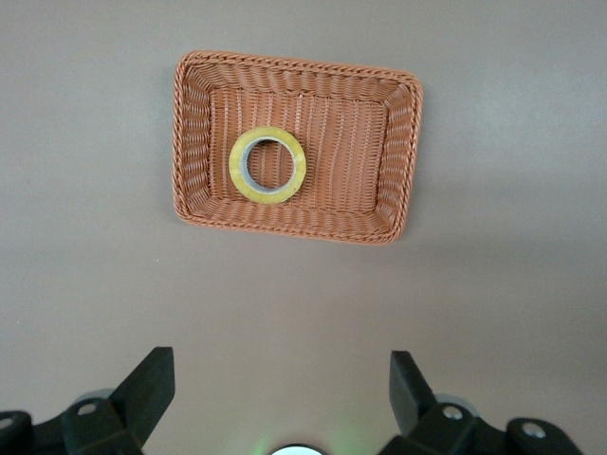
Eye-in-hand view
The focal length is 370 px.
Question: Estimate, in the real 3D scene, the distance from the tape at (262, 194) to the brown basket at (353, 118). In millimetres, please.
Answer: 183

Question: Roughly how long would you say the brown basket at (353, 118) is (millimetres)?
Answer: 344

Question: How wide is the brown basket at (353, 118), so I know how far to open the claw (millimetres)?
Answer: 244

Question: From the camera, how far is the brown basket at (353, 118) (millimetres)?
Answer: 565

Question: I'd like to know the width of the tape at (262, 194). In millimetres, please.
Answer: 114

